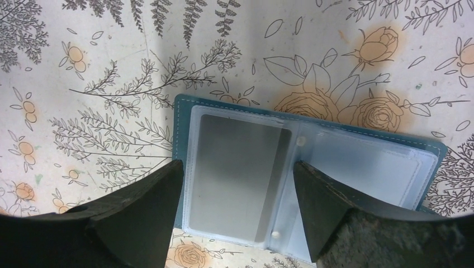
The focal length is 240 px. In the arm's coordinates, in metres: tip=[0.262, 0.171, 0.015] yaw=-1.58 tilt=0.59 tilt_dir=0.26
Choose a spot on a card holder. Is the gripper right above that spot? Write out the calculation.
Card holder: at (247, 146)
Where the gripper would land: (238, 164)
Error right in the image ≈ 0.006 m
Error up in the image ≈ 0.013 m
Image right, in the arm's axes = (cos(yaw), sin(yaw)) = (cos(-1.58), sin(-1.58)) = (-0.009, -1.000)
Image up, in the arm's axes = (-sin(yaw), cos(yaw)) = (1.000, -0.009)
Move = error right × image right + error up × image up = 0.006 × (-0.009, -1.000) + 0.013 × (1.000, -0.009) = (0.013, -0.006) m
Goal = tip + move = (0.262, 0.171) + (0.013, -0.006) = (0.275, 0.165) m
Distance to move = √(0.013² + (-0.006)²) = 0.014 m
Lined up (within 0.02 m)? 0.014 < 0.02, so yes
